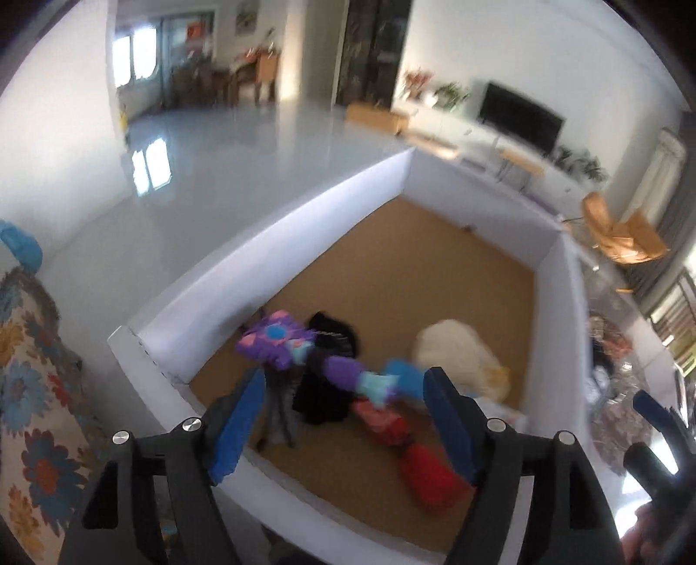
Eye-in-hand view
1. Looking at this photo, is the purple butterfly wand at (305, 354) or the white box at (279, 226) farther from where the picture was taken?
white box
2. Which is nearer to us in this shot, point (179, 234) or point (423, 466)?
point (423, 466)
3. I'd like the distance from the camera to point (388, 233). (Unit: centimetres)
38.3
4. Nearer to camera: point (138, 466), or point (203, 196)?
point (138, 466)
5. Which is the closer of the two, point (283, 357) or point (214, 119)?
point (283, 357)
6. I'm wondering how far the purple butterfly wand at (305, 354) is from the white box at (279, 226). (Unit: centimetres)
12.2
